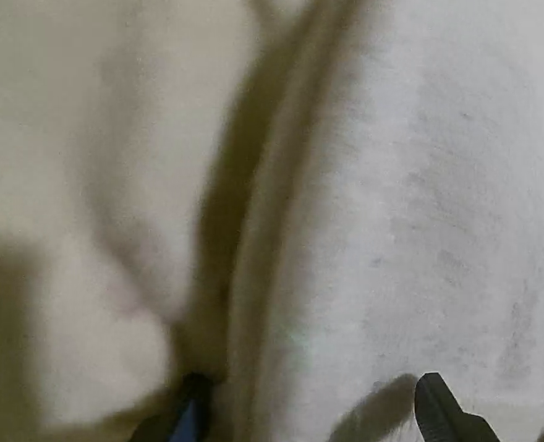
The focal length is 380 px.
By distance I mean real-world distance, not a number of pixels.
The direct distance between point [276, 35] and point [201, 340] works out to 87 mm.
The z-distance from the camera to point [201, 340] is 98 mm.
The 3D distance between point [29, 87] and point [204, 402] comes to 97 mm.
